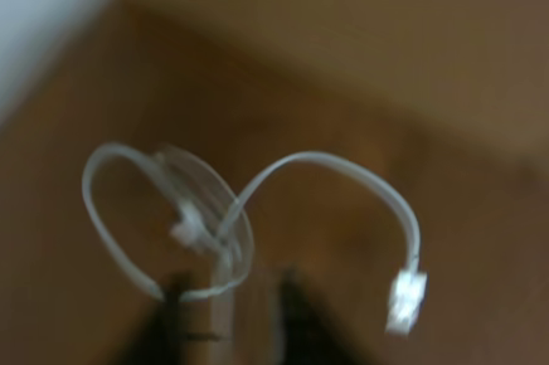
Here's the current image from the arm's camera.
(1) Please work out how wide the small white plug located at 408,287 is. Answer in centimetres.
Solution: about 1.9cm
